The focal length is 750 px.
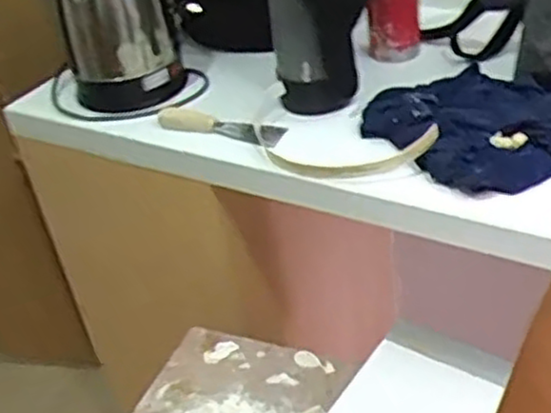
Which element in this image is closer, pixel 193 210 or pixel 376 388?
pixel 376 388

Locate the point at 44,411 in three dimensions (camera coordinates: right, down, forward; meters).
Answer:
(-0.523, 0.464, 1.717)

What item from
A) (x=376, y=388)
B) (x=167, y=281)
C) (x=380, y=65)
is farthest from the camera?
(x=167, y=281)

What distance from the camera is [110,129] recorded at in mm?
985

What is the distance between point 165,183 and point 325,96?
0.279 metres

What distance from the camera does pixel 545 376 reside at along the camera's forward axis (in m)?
0.317

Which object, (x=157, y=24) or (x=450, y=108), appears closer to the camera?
(x=450, y=108)

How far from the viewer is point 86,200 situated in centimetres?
111.7

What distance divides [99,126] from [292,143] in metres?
0.267

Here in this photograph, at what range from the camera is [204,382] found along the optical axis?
0.869m

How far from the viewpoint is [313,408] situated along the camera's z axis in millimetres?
794

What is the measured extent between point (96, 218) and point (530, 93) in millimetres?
657

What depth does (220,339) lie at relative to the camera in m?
0.922

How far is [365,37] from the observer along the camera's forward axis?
1.038 metres

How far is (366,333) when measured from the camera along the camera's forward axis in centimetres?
128.5

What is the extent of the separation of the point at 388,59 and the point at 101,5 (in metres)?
0.395

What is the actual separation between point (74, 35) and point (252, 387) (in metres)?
0.548

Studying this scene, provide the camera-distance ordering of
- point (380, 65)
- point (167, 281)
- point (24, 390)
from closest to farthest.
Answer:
1. point (380, 65)
2. point (167, 281)
3. point (24, 390)

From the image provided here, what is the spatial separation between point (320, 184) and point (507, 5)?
376 mm

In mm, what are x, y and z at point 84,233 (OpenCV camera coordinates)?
(-298, 42, 1178)

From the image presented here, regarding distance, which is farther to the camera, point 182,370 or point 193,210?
point 193,210

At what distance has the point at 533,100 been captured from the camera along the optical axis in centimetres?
82.1

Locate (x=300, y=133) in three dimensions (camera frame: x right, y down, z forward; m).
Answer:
(0.030, -0.088, 0.909)
